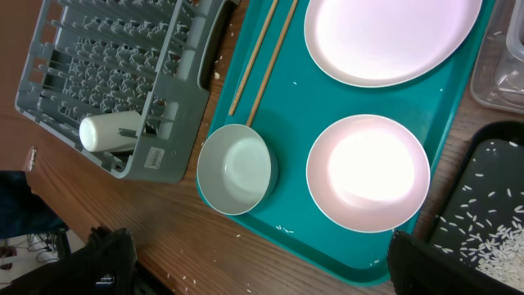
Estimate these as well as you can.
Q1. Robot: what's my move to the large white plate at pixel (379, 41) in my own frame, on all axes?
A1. right by 14.2 cm, then up by 5.4 cm, then forward by 27.1 cm

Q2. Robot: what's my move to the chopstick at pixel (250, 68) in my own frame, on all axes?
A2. left by 1.7 cm, then up by 1.0 cm, then forward by 35.1 cm

